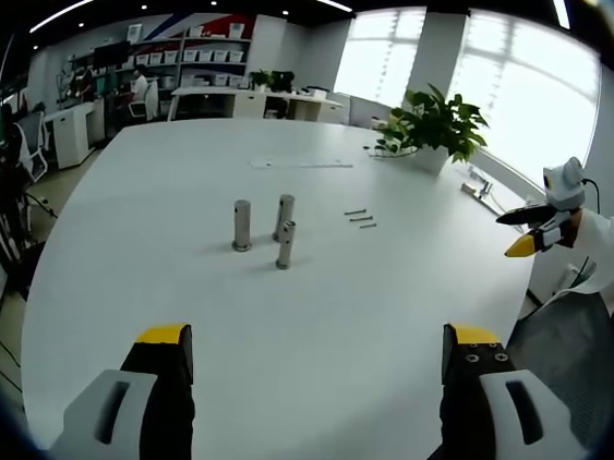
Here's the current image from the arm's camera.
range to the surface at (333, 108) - 3.014 meters
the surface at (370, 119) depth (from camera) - 1.647 meters
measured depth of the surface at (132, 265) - 0.223 meters
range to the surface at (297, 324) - 0.219 meters
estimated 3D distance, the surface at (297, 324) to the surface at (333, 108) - 3.381 meters
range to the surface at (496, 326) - 0.241 meters
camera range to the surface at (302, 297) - 0.249 meters
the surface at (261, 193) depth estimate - 0.416 meters
